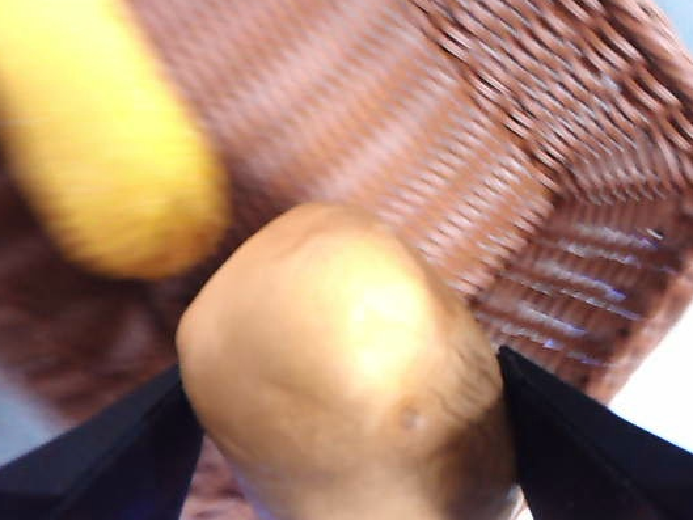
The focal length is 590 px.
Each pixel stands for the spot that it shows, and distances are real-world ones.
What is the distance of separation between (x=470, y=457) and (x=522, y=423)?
0.021 metres

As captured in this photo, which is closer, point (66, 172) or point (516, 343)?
point (66, 172)

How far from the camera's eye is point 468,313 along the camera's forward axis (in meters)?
0.111

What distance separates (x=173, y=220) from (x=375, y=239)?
0.130m

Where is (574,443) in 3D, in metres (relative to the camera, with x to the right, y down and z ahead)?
(0.038, 0.031, 0.101)

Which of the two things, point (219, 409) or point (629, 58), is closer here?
point (219, 409)

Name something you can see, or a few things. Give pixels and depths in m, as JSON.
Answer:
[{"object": "potato", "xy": [343, 379], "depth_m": 0.087}]

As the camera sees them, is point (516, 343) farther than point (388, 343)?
Yes

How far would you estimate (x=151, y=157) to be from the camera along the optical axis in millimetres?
204

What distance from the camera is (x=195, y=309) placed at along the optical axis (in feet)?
0.330

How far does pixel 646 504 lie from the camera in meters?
0.084

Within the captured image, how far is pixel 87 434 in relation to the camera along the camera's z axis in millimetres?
94

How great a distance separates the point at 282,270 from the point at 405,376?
2.5cm

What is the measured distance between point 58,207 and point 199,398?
0.126 metres

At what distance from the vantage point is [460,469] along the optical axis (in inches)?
3.91

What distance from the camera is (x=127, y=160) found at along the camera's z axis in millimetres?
200

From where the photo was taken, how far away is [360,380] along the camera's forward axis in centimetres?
8.7

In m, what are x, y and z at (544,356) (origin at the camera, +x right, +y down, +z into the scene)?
(0.078, 0.038, 0.236)
